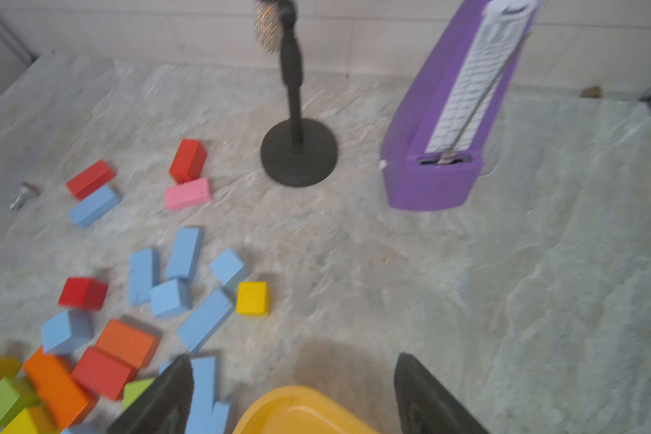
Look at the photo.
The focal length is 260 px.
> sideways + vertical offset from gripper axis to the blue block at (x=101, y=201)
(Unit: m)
0.284 meters left and 0.065 meters down.
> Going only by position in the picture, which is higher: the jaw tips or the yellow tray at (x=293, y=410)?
The jaw tips.
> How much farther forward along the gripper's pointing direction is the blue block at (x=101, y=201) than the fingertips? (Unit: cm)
Approx. 28.5 centimeters.
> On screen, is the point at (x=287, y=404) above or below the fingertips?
Below.
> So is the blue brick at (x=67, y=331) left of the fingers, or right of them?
Left.
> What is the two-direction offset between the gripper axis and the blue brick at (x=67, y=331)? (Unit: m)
0.248 meters left and 0.144 meters down.
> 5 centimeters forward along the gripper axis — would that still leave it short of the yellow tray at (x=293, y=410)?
Yes.
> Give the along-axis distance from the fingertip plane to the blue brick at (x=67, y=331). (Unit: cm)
Approx. 13.7 centimeters.
